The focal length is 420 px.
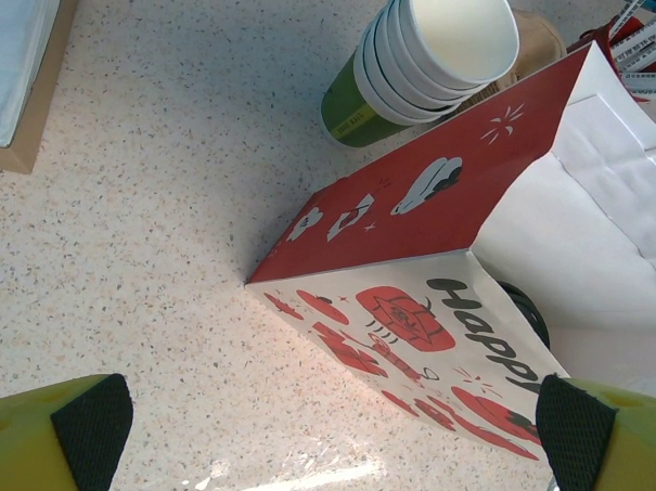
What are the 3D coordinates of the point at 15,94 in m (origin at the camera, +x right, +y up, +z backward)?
(-0.194, 0.093, -0.258)

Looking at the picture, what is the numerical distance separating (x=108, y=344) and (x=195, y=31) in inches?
10.74

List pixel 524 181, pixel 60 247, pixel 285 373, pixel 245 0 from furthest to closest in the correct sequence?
1. pixel 245 0
2. pixel 285 373
3. pixel 60 247
4. pixel 524 181

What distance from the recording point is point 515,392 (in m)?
0.17

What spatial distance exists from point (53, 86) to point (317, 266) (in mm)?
253

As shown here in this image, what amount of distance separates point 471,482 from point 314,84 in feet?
1.42

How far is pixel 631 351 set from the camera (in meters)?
0.28

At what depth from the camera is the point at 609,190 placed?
0.21 meters

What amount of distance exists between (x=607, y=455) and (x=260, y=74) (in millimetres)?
390

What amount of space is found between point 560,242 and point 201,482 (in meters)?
0.31

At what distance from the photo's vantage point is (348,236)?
224mm

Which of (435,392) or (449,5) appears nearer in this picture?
(435,392)

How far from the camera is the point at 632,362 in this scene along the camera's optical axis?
278 mm

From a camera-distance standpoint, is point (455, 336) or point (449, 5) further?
point (449, 5)

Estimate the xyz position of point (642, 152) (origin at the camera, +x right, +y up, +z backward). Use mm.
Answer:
(138, 41, -184)

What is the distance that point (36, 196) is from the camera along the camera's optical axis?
305 mm

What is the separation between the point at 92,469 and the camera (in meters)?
0.08

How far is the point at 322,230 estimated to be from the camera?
0.28 metres

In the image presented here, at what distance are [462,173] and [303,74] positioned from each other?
0.29 metres

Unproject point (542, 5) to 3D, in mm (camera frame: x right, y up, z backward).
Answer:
(297, 332, -577)

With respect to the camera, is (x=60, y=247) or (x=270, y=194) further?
(x=270, y=194)

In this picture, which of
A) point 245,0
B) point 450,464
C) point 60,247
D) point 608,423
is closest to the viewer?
point 608,423

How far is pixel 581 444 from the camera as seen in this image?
0.256 ft
